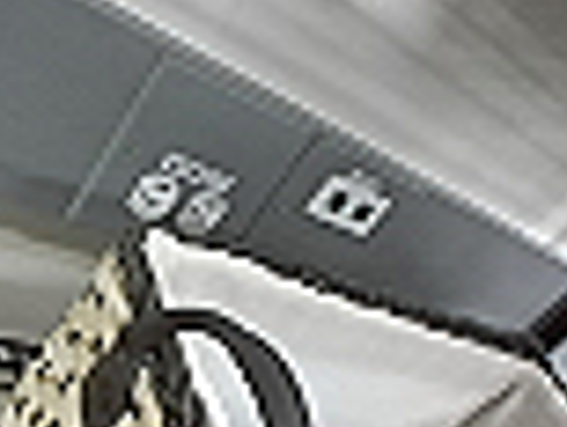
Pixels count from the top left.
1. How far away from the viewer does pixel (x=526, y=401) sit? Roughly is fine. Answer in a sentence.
In this image, the depth of pixel (x=526, y=401) is roughly 0.50m.
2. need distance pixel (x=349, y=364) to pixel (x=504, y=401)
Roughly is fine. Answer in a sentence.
Between pixel (x=349, y=364) and pixel (x=504, y=401), the distance is 0.15m.
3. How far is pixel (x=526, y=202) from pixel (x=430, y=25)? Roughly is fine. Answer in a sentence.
Between pixel (x=526, y=202) and pixel (x=430, y=25), the distance is 0.26m.
